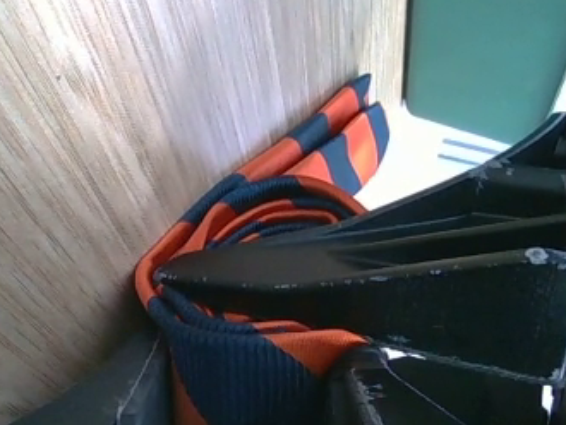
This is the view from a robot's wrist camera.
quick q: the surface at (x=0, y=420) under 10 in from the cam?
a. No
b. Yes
b.

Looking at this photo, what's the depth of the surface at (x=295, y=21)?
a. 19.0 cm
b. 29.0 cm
a.

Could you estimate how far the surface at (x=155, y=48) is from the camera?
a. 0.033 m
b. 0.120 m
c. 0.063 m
b.

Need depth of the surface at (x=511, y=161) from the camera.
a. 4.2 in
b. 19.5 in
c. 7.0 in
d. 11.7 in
c.

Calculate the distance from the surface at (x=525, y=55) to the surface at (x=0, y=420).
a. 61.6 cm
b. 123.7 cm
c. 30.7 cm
c.

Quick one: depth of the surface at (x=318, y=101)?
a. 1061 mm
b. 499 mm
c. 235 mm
c.

